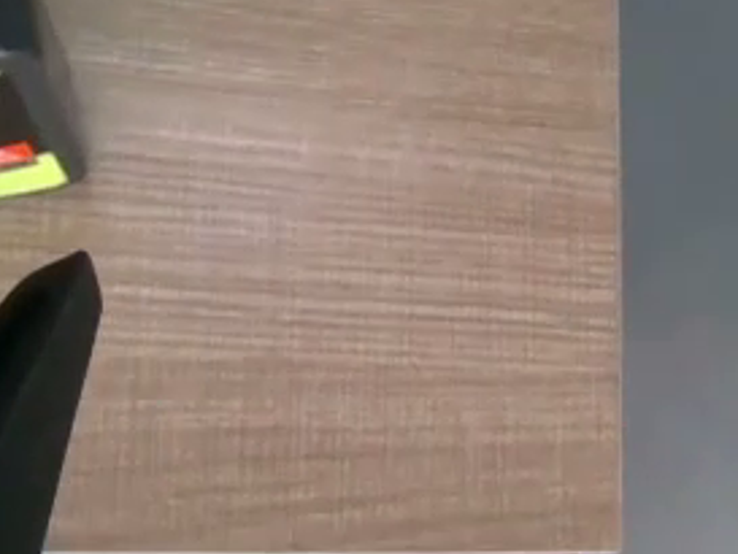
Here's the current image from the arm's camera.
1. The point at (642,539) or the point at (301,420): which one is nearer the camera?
point at (301,420)
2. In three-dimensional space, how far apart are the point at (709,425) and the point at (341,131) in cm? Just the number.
96.4
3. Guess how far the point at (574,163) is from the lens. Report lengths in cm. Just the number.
30.0
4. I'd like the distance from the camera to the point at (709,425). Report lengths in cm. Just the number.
111.2
